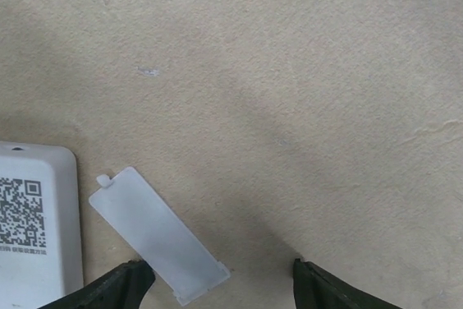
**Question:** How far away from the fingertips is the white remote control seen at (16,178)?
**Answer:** 3.1 inches

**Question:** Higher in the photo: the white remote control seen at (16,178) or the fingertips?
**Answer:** the white remote control seen at (16,178)

